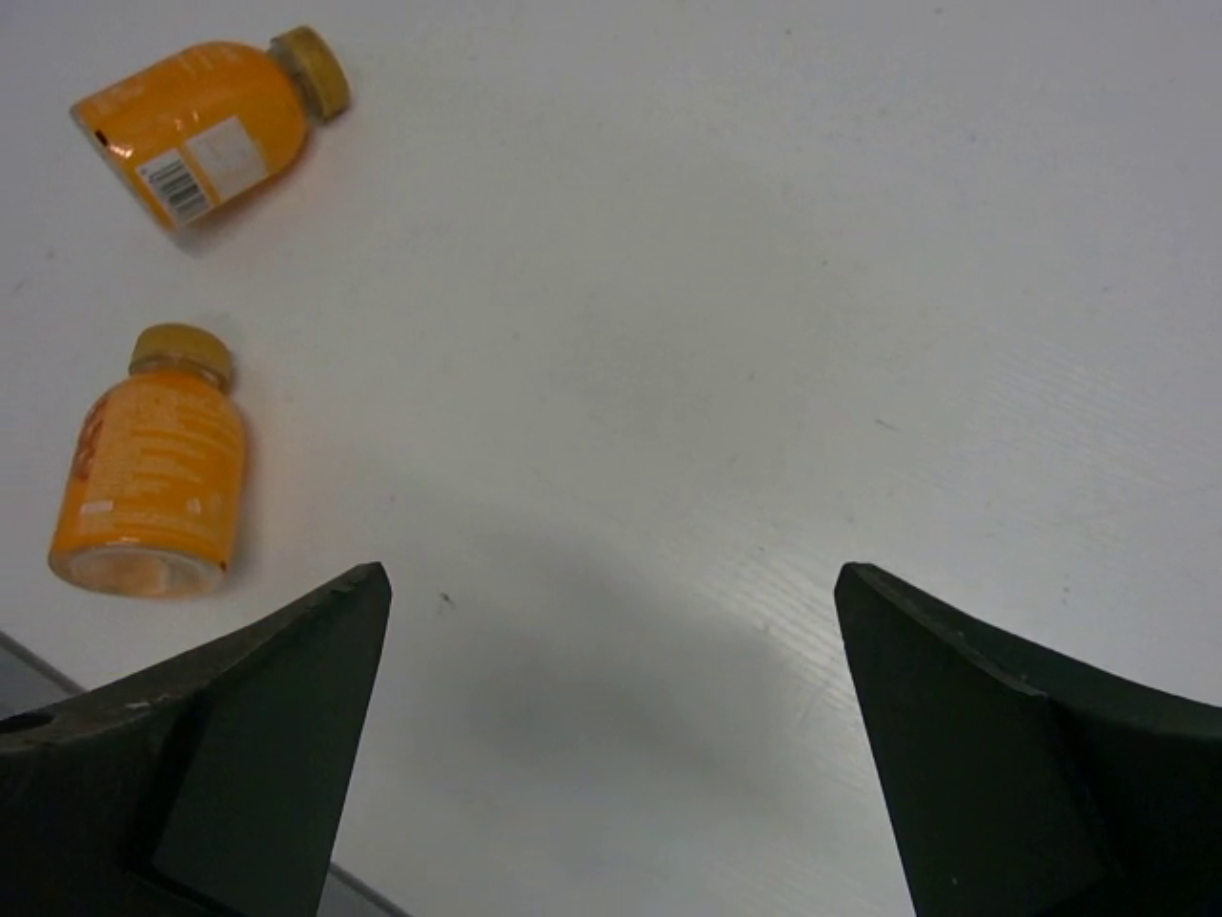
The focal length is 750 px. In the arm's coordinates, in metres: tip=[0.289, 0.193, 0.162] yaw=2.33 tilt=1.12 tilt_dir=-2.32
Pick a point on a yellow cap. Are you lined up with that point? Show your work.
Yellow cap: pixel (184, 342)
Going straight down, the gripper lands at: (674, 630)
Offset right in the image ≈ -0.215 m
Offset up in the image ≈ 0.129 m
Image right, in the arm's axes = (cos(yaw), sin(yaw)) = (cos(2.33), sin(2.33)) = (-0.688, 0.725)
Image up, in the arm's axes = (-sin(yaw), cos(yaw)) = (-0.725, -0.688)
Move = offset right * image right + offset up * image up = -0.215 * (-0.688, 0.725) + 0.129 * (-0.725, -0.688) = (0.054, -0.245) m
Target = tip + move = (0.289, 0.193) + (0.054, -0.245) = (0.343, -0.052) m
Distance to move = sqrt(0.054^2 + (-0.245)^2) = 0.251 m
Lined up (within 0.02 m)? 0.251 >= 0.02, so no
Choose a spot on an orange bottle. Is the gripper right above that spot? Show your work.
Orange bottle: pixel (205, 125)
Going straight down, the gripper lands at: (674, 630)
Offset right in the image ≈ -0.202 m
Offset up in the image ≈ 0.226 m
Image right, in the arm's axes = (cos(yaw), sin(yaw)) = (cos(2.33), sin(2.33)) = (-0.688, 0.725)
Image up, in the arm's axes = (-sin(yaw), cos(yaw)) = (-0.725, -0.688)
Move = offset right * image right + offset up * image up = -0.202 * (-0.688, 0.725) + 0.226 * (-0.725, -0.688) = (-0.025, -0.302) m
Target = tip + move = (0.289, 0.193) + (-0.025, -0.302) = (0.264, -0.109) m
Distance to move = sqrt((-0.025)^2 + (-0.302)^2) = 0.303 m
Lined up (within 0.02 m)? 0.303 >= 0.02, so no
